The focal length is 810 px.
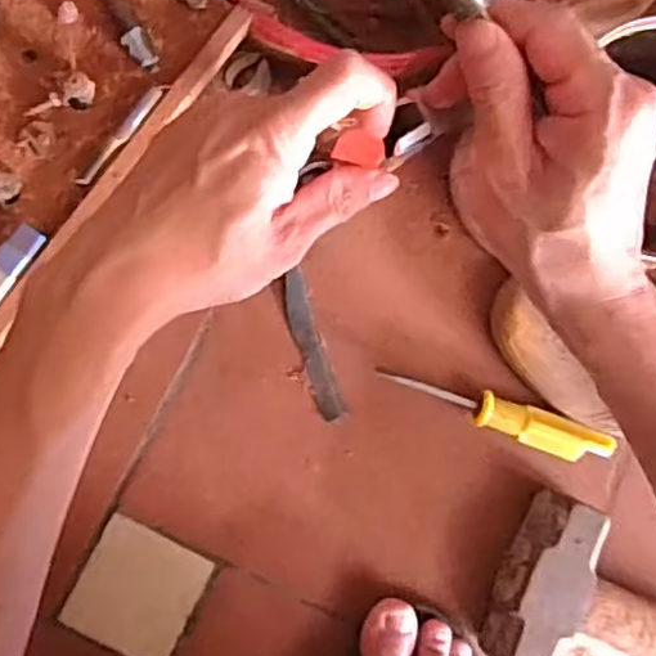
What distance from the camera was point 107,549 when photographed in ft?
1.75

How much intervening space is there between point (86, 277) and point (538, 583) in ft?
1.22

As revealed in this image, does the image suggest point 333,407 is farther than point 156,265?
Yes

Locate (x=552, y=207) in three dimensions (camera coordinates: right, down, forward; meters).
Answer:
(0.085, -0.048, 0.312)

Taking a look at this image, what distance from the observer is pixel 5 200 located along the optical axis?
1.506 ft

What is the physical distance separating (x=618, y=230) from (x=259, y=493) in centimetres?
31.5

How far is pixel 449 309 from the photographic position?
1.874 ft

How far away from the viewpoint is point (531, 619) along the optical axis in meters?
0.54

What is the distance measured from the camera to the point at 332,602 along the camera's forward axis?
562 millimetres

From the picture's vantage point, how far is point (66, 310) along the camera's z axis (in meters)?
0.30

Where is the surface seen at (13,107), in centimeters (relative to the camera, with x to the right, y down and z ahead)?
(-19.0, -13.3, 46.2)

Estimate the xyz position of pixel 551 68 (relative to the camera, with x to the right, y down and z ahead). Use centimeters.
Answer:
(8.5, -10.1, 30.4)

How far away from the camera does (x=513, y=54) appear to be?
0.31 m

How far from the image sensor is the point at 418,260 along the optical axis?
567 millimetres

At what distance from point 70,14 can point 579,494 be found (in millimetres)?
448

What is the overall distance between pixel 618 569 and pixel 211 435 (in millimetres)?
273

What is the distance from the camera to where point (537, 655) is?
0.54 meters

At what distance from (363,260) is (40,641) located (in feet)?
1.03

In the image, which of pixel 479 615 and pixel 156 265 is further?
pixel 479 615
